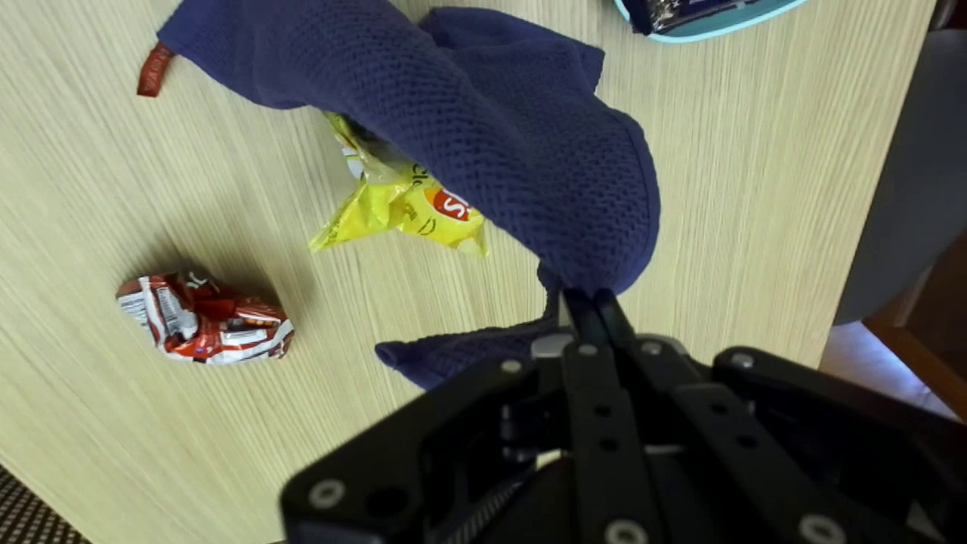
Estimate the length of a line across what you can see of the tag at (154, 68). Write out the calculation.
Actual span ≈ 4.0 cm
Opposite edges: (143, 96), (164, 45)
Apparent span = √((164 − 143)² + (96 − 45)²) = 55 px
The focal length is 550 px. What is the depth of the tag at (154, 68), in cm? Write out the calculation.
Distance from the camera = focal length × actual span ÷ apparent span = 550 × 4.0 ÷ 55 = 40.0 cm
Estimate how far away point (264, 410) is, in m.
0.596
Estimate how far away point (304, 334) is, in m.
0.539
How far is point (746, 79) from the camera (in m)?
0.444
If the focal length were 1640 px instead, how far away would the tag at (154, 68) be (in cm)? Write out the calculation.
Distance from the camera = focal length × actual span ÷ apparent span = 1640 × 4.0 ÷ 55 = 119.3 cm
